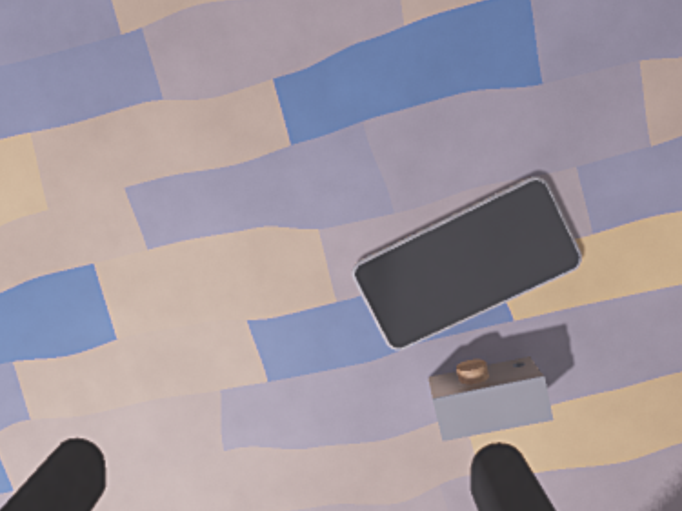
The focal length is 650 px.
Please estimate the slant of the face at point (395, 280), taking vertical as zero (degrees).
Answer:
90
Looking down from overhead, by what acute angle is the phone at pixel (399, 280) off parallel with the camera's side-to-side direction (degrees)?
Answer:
27
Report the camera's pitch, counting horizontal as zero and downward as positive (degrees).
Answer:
80
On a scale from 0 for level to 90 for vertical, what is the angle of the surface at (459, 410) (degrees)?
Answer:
0
